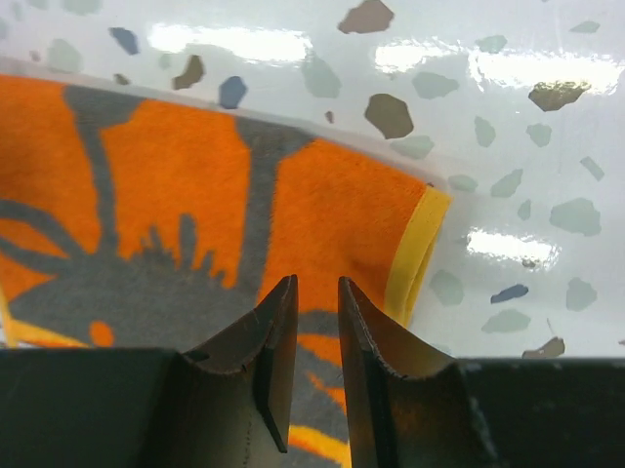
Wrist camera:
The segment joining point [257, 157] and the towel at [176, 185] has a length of 4.6 centimetres.
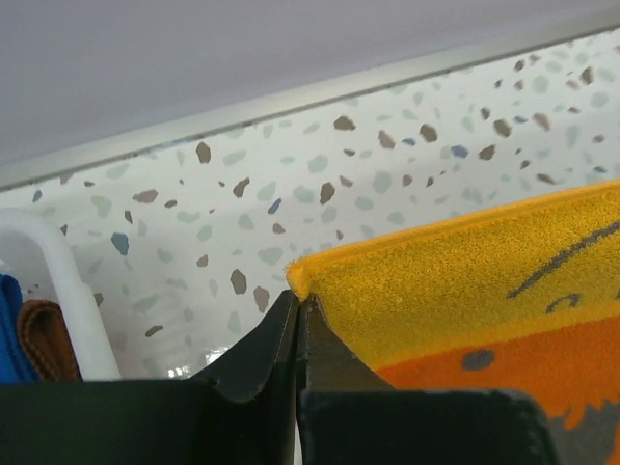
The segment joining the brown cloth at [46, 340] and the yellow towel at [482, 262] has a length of 24.7 centimetres.
